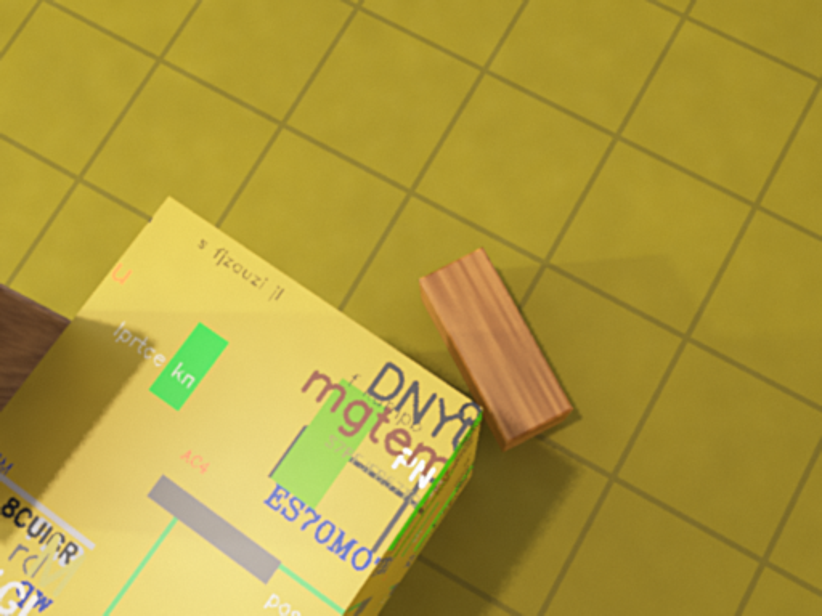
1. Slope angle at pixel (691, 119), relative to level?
Around 0°.
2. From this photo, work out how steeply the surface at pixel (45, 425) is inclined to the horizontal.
Around 0°.
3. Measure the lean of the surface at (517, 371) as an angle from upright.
Around 90°.
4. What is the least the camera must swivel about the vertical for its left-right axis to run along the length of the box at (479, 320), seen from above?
Around 63°.
